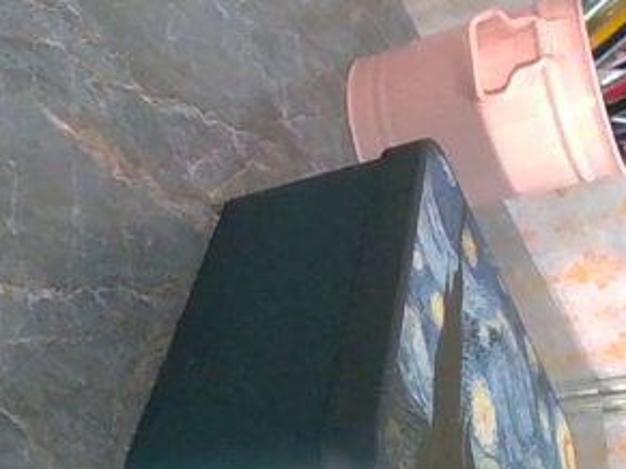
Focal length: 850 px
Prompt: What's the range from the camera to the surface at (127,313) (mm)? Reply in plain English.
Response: The camera is 235 millimetres from the surface at (127,313).

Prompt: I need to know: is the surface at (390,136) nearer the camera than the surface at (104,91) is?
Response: no

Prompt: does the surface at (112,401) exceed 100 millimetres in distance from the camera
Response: yes

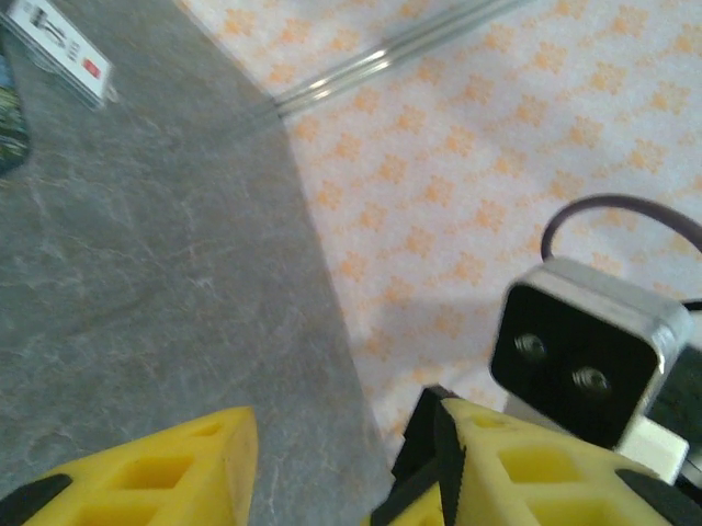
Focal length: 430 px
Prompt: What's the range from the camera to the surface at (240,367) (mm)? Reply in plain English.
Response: The camera is 381 millimetres from the surface at (240,367).

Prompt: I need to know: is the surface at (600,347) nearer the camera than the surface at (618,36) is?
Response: yes

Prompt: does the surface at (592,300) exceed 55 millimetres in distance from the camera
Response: yes

